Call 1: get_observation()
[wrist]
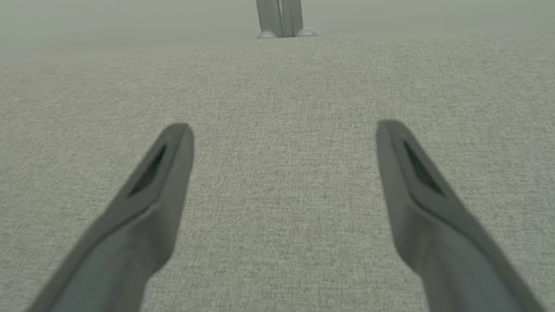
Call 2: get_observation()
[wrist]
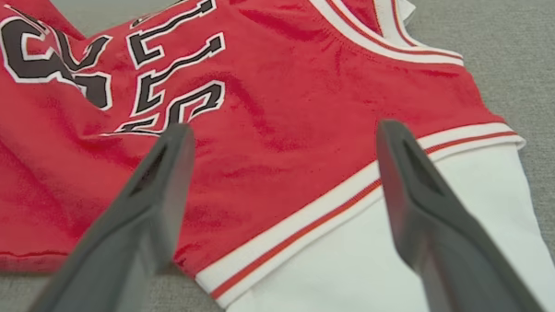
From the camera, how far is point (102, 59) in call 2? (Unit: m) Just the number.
0.279

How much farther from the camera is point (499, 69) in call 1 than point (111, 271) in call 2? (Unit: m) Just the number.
0.285

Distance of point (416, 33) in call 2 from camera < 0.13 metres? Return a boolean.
false

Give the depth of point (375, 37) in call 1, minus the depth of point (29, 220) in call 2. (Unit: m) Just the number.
0.208

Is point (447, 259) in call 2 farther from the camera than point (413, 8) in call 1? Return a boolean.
false

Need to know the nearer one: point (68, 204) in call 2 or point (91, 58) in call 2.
point (68, 204) in call 2

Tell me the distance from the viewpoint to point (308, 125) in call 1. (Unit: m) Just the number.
0.321

